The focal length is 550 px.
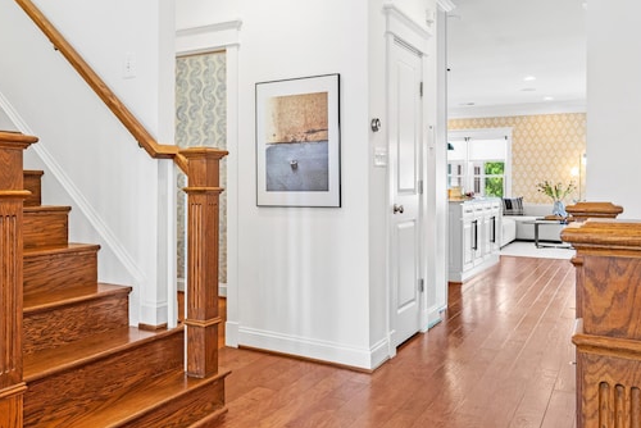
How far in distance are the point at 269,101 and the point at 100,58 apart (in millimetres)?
1156

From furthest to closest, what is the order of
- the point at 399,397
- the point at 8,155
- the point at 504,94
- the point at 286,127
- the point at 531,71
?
the point at 504,94 → the point at 531,71 → the point at 286,127 → the point at 399,397 → the point at 8,155

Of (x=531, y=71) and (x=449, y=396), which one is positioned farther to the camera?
(x=531, y=71)

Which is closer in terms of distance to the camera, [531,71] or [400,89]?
[400,89]

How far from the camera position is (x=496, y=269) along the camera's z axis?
7.39 meters

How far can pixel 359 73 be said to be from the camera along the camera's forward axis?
10.9 feet

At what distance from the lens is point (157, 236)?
8.58 feet

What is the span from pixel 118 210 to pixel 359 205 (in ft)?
4.63

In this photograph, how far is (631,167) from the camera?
2.60 metres

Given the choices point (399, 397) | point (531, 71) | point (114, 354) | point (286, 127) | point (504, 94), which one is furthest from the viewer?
point (504, 94)

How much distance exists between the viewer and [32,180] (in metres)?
2.97

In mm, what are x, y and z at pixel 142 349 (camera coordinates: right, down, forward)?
(-791, 601, 2433)

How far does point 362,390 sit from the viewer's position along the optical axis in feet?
10.0

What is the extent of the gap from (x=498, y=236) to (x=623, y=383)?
24.7ft

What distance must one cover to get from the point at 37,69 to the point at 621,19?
3.00 m

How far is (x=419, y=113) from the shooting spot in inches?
167

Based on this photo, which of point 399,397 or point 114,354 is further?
point 399,397

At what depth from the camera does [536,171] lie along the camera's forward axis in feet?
39.2

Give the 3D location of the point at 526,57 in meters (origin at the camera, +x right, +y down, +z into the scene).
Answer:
(2.75, -2.11, 7.45)

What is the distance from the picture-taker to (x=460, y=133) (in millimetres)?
12667

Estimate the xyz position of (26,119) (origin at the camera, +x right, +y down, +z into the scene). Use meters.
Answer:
(-1.69, -0.54, 3.06)

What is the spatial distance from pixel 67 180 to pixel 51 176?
11 centimetres

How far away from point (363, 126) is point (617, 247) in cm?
253
